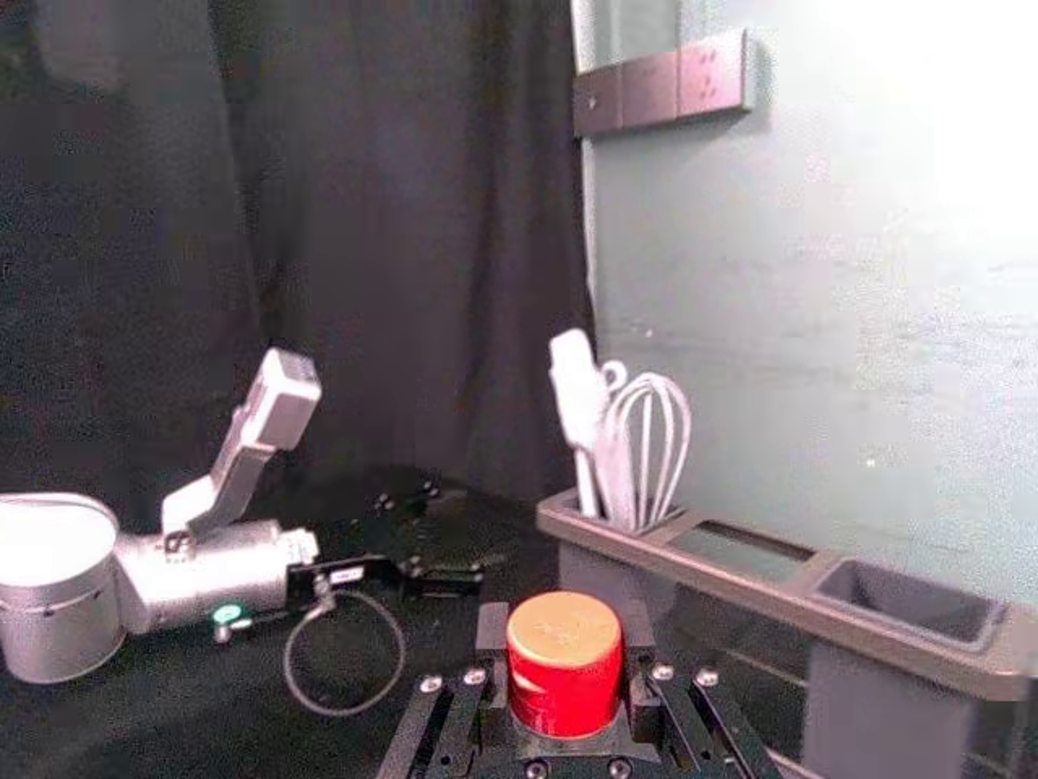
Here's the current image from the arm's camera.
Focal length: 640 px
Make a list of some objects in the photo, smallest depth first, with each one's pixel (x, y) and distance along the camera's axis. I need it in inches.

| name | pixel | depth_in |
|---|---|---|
| gray utensil organizer | [900, 664] | 9.7 |
| black curtain | [383, 193] | 33.3 |

